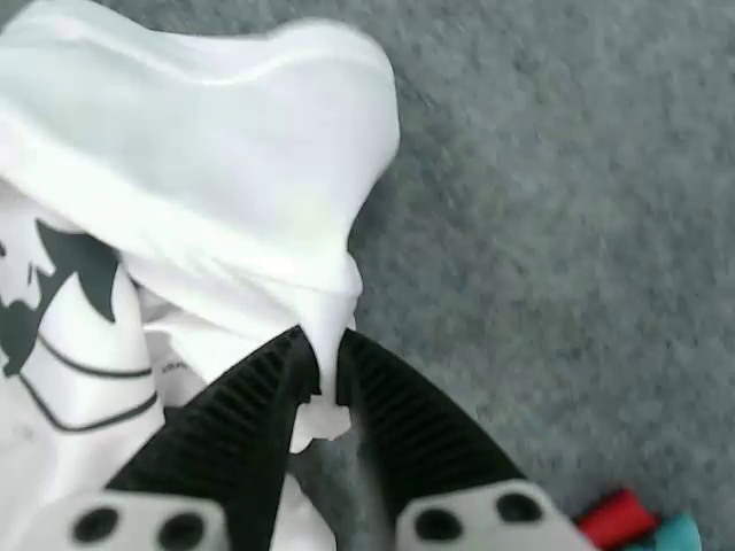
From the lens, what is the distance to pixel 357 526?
0.22 m

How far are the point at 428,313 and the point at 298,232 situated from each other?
7.0 centimetres

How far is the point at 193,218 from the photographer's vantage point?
0.508 ft

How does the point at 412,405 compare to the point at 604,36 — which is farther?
the point at 604,36

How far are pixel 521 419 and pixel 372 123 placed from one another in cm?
13.5

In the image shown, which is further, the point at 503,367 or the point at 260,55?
the point at 503,367

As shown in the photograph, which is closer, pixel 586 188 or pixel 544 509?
pixel 544 509

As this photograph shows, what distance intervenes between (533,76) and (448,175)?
0.04 metres

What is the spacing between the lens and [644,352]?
0.701ft

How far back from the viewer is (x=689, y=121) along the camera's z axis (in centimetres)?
19.5

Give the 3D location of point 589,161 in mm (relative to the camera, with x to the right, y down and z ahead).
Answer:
(85, -40, 195)

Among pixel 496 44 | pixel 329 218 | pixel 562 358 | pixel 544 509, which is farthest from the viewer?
pixel 562 358

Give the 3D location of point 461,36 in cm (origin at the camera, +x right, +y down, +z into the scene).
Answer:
(3.5, -8.1, 18.2)

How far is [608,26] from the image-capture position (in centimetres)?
18.6

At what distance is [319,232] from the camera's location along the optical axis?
0.515ft

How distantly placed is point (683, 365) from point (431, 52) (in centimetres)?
16.3

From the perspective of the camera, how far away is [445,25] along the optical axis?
0.18 meters

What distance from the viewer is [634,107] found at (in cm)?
19.2

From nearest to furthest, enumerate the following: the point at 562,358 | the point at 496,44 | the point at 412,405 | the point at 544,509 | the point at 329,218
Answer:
1. the point at 544,509
2. the point at 412,405
3. the point at 329,218
4. the point at 496,44
5. the point at 562,358

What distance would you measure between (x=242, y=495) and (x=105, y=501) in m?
0.02

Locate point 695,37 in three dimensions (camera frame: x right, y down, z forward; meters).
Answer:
(0.121, -0.084, 0.189)

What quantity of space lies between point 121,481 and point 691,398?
0.744 ft

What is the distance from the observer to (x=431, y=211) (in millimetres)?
193
